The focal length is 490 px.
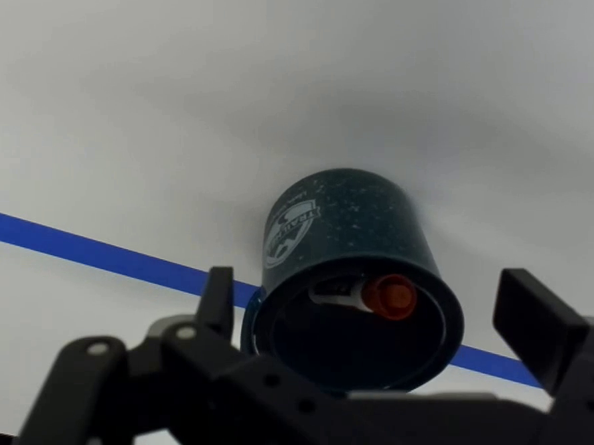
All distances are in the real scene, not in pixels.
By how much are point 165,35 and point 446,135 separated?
16.1 cm

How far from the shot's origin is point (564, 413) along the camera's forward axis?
83mm

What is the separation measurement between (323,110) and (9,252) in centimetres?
22.9

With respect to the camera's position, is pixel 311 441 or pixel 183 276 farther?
pixel 183 276

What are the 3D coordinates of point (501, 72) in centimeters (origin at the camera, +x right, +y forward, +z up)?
(10.5, 26.2, 7.8)

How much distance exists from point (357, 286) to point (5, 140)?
8.43 inches

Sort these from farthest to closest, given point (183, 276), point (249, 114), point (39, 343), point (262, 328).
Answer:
point (39, 343) > point (183, 276) > point (249, 114) > point (262, 328)

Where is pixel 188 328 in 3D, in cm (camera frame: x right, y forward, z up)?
(-2.6, 11.4, -2.5)

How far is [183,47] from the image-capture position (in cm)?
24.8

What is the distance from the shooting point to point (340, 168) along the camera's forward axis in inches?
11.46

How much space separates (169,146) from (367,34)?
0.12 m

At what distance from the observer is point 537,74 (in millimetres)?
264

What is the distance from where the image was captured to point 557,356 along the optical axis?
13.1 centimetres

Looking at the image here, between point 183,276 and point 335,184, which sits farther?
point 183,276

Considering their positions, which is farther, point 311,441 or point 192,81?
point 192,81

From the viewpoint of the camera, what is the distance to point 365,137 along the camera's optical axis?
28.1 centimetres

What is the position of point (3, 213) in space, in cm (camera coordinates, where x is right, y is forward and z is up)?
(-18.6, 30.2, 0.6)

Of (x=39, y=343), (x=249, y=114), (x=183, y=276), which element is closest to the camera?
(x=249, y=114)

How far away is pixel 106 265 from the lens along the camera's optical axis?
32.9 centimetres

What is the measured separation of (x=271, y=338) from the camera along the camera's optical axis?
9.74 inches

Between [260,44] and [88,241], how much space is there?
0.17 meters

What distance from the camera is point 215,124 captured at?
0.27 m

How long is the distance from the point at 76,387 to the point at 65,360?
11mm
